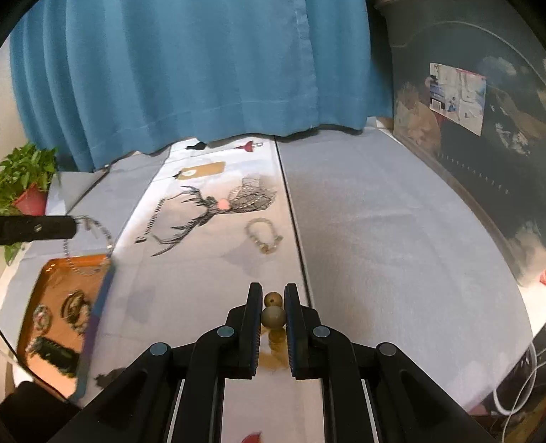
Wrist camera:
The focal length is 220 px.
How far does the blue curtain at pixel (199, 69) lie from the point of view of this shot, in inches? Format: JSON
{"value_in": 16.1}
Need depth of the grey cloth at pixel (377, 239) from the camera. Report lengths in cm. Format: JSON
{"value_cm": 27.3}
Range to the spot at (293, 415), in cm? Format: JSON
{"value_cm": 13.3}
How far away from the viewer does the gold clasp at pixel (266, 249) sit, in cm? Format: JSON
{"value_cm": 28.2}
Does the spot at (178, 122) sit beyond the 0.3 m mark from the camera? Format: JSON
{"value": true}
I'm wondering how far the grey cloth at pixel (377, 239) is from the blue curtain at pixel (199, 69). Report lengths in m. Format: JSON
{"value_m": 0.521}
